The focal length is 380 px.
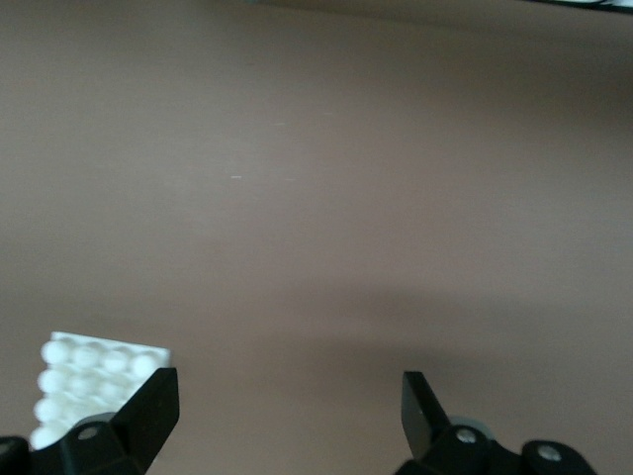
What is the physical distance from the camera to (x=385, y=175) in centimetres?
40.8

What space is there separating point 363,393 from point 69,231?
1.207 ft

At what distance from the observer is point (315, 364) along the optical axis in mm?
414

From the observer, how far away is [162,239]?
41.5 centimetres

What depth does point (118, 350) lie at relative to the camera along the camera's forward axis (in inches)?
16.33

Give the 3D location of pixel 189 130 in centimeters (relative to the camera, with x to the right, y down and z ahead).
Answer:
(-14.0, -11.8, 41.2)

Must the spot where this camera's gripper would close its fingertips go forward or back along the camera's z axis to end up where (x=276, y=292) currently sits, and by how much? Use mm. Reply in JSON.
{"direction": "forward", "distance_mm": 250}

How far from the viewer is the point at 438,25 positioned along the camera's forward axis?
40.3cm

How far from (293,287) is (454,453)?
322mm

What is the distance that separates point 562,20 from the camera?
15.72 inches

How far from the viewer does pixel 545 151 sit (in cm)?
40.2

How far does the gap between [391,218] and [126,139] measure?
300 mm

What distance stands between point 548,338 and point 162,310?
16.48 inches

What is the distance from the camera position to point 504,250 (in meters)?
0.406

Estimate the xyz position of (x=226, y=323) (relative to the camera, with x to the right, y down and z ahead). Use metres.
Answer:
(-0.100, 0.091, 0.416)

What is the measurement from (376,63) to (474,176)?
0.521 feet

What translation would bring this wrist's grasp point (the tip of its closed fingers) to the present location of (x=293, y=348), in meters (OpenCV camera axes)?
(-0.017, 0.059, 0.250)

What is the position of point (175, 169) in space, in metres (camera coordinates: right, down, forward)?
(-0.155, -0.075, 0.413)

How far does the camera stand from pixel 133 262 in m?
0.418

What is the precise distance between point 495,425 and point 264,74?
45.2 cm

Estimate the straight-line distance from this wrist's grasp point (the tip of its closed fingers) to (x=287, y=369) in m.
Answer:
0.265

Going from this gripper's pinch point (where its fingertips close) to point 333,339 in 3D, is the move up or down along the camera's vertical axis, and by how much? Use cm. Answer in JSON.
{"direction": "down", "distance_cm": 4.9}
